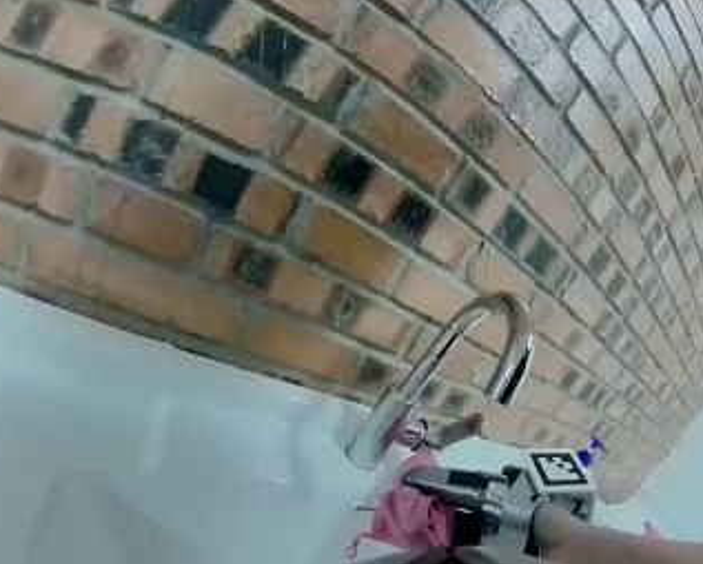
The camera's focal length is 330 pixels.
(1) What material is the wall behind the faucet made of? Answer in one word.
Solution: Brick
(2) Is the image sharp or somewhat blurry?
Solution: It is somewhat blurry, with soft detail.
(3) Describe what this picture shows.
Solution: A gripper holds a pink cloth next to a curved chrome faucet on a white surface, with a brick wall behind it.
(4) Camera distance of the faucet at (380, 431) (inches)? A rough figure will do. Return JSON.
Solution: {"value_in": 14}
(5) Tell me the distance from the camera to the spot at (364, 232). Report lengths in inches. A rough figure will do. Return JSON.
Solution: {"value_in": 14}
